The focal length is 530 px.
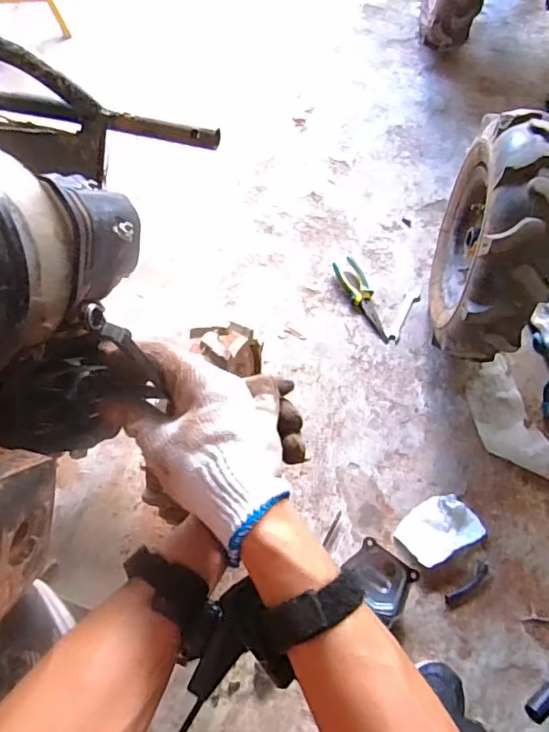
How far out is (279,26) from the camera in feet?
5.554

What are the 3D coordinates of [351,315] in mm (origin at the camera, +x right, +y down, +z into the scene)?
(173, -115, 1205)

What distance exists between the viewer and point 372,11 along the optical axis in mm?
1701

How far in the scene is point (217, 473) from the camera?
355mm

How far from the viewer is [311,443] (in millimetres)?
1059

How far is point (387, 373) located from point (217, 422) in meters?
0.849

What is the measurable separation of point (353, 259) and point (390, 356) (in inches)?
10.03

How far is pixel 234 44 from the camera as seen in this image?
64.01 inches

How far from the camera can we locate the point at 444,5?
1.315 meters

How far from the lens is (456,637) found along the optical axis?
0.945 metres

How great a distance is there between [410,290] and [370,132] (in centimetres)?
50.0

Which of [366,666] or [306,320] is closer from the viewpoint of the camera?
[366,666]

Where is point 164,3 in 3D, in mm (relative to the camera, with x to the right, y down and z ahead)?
(-362, -1196, 1709)

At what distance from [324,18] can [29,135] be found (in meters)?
1.529

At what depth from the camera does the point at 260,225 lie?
129.3 centimetres

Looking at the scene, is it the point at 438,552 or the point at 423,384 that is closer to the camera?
the point at 438,552

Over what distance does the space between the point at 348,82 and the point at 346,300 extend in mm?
748

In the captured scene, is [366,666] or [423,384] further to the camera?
[423,384]

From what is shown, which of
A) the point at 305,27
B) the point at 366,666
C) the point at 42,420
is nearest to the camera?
the point at 366,666

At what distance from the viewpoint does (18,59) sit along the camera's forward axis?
18.92 inches

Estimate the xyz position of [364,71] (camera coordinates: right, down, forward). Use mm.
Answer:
(263, -863, 1542)

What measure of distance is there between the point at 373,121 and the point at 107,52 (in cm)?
82.5

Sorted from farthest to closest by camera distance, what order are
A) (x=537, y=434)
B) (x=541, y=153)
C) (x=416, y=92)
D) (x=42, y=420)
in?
1. (x=416, y=92)
2. (x=537, y=434)
3. (x=541, y=153)
4. (x=42, y=420)
